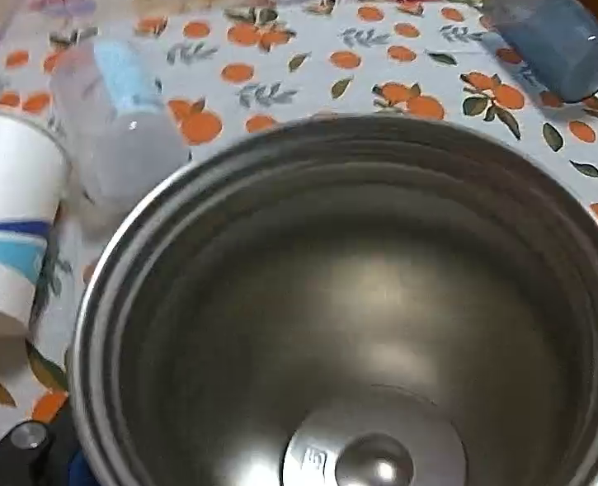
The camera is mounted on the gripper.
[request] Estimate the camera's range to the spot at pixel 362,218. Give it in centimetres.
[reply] Around 12.7cm.
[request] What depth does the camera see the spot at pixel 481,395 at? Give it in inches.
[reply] Roughly 4.7in.
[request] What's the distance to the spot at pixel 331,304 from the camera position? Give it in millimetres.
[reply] Close to 135mm.
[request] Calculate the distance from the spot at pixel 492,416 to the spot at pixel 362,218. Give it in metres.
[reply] 0.061m or so.
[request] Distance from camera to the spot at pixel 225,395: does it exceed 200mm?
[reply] no
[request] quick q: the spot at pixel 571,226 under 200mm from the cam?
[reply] yes
